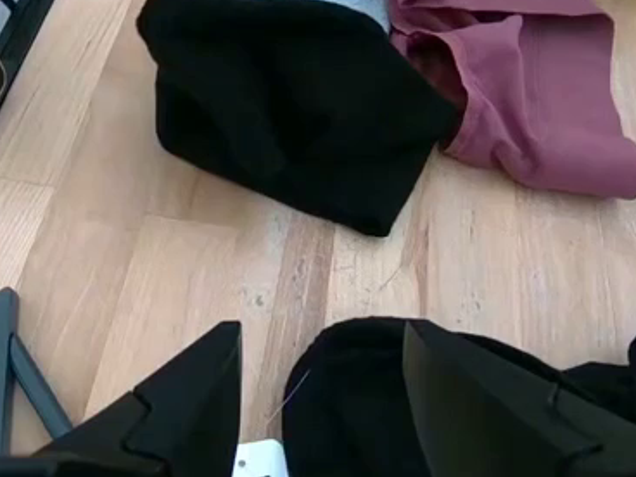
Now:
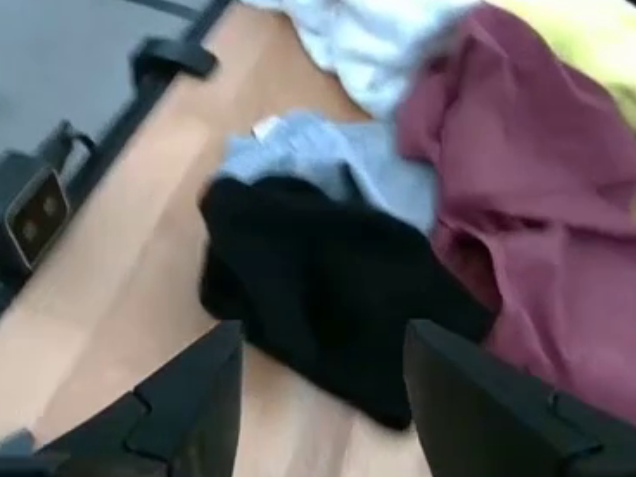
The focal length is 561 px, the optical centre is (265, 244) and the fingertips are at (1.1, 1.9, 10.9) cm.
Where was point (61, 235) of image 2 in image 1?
[3, 102]
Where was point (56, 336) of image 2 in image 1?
[19, 199]
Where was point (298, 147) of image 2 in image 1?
out of view
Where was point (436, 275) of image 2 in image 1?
[398, 70]
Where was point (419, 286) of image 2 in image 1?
[384, 87]
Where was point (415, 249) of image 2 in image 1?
[377, 48]
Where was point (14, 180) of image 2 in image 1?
out of view
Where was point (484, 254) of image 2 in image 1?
[445, 54]
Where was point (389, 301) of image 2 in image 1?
[354, 103]
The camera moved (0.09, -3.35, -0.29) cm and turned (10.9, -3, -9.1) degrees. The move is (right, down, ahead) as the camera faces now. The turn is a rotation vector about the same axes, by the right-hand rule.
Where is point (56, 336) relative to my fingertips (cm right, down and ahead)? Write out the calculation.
Match in image 1: (19, 199)
Lens distortion: small
With the camera's turn undone = (19, 199) rotated by (-10.9, 3, 9.1) degrees = (56, 270)
Shift in y = 270 - 336 = -66 px
Pixels from centre = 270 - 244 = 26 px
Depth = (focal length * move down - pixels from centre * move ahead) / shift = (561 * (-3.35) - 26 * (-0.29)) / (-66) = (-1879.35 - (-7.54)) / (-66) = -1871.81 / (-66) = 28.4 cm
Right of the camera = (x - centre x) * depth / focal length = (56 - 265) * 28.4 / 561 = -10.6 cm
Down from the camera = (y - centre y) * depth / focal length = (336 - 244) * 28.4 / 561 = 4.7 cm
Offset = (right, down, depth) - fingertips = (-10.6, 4.7, 28.4) - (1.1, 1.9, 10.9) = (-11.7, 2.8, 17.5) cm
Between the fingers? no
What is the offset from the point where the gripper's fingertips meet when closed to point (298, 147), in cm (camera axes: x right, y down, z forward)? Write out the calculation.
Match in image 1: out of view, so can't triangulate
Depth by eye ≈ 33.4 cm
Right of the camera = (x - centre x) * depth / focal length = (298 - 265) * 33.4 / 561 = 2.0 cm
Down from the camera = (y - centre y) * depth / focal length = (147 - 244) * 33.4 / 561 = -5.8 cm
Offset = (right, down, depth) - fingertips = (2.0, -5.8, 33.4) - (1.1, 1.9, 10.9) = (0.9, -7.7, 22.5) cm
Between the fingers? no
